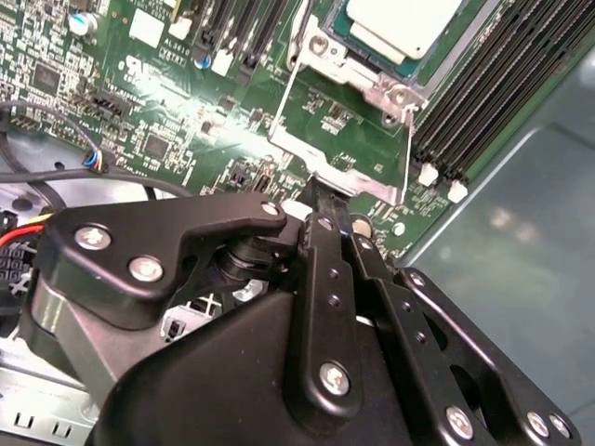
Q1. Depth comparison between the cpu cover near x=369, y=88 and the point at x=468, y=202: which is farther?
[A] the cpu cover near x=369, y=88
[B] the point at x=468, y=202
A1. B

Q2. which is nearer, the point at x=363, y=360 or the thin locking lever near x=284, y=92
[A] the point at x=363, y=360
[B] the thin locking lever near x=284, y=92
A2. A

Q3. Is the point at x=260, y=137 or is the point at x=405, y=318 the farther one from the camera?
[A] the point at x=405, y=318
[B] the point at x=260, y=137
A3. B

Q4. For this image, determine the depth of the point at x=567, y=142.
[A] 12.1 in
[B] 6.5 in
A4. B

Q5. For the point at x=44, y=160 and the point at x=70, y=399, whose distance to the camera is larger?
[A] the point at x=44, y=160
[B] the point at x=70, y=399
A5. A

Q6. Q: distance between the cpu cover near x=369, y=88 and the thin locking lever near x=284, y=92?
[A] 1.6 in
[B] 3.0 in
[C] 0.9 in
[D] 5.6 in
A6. A

